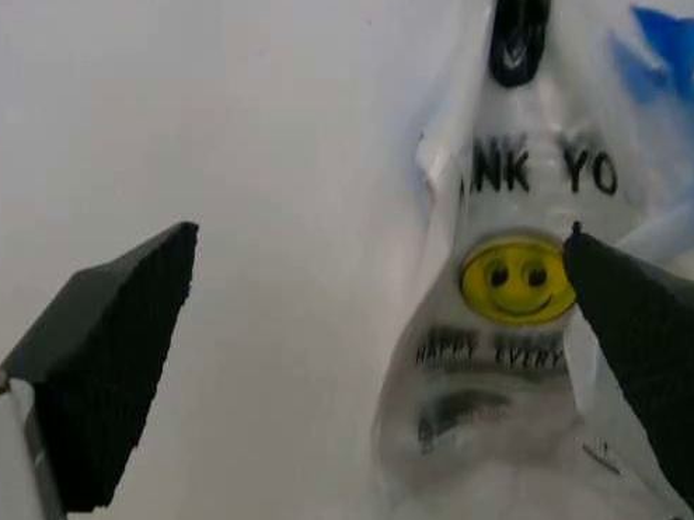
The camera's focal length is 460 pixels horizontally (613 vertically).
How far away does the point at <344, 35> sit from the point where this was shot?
40.2 centimeters
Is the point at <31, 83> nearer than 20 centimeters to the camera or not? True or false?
False
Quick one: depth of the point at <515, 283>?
44.3 centimeters
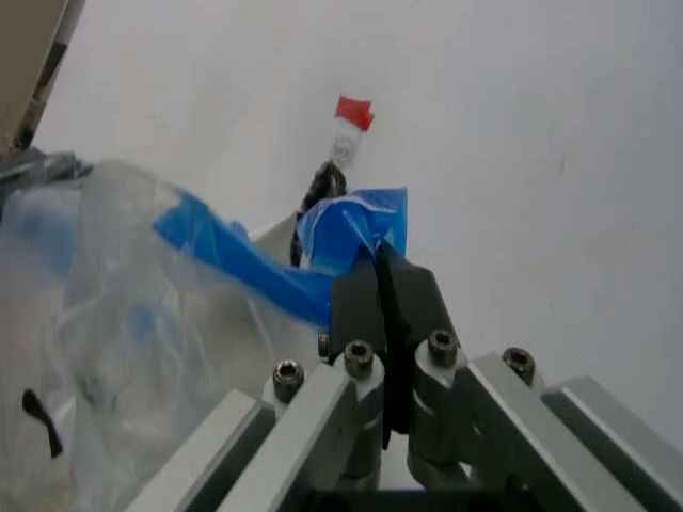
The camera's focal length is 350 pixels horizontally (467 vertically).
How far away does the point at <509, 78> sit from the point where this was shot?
40.7 centimeters
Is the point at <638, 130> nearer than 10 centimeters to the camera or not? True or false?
False
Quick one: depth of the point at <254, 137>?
54.2 centimeters
